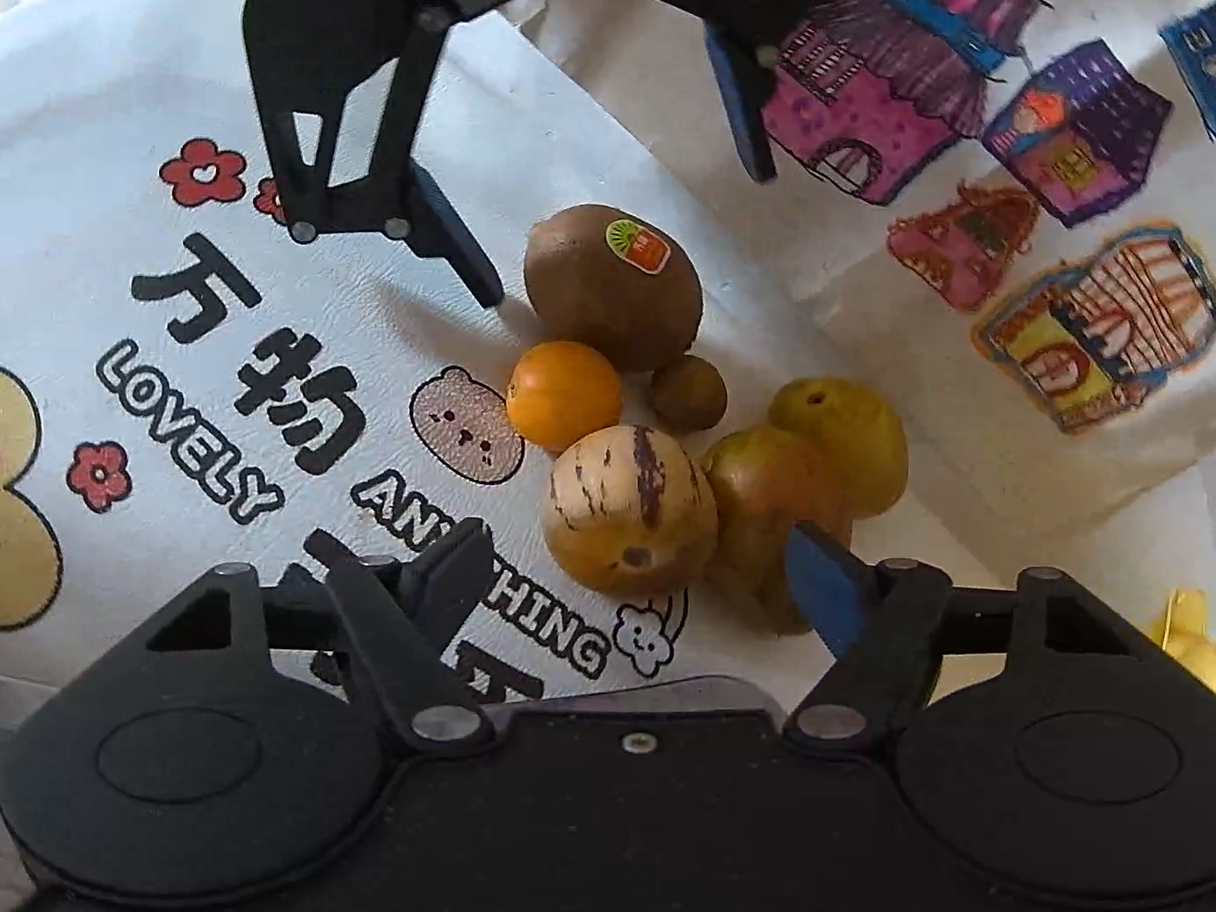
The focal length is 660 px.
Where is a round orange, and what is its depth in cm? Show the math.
Pixel: (567, 390)
Opposite edges: (509, 418), (613, 366)
Size in pixels = sqrt((613 - 509)**2 + (418 - 366)**2) = 116 px
True size ~ 3.4 cm
Distance = focal length * true size / size in pixels = 660 * 3.4 / 116 = 19.3 cm
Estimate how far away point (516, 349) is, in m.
0.218
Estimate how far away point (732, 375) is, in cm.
27.2
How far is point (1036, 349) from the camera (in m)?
0.235
